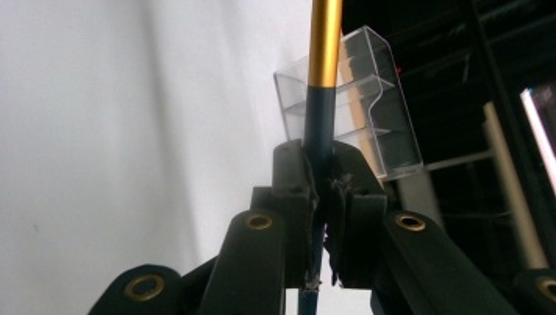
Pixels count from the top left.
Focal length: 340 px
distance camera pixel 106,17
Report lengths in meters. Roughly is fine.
0.21 m
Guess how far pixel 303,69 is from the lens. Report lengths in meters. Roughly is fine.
0.32 m
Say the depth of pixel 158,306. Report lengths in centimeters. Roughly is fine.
5 cm
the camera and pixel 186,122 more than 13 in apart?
No
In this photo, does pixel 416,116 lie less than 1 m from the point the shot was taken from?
No
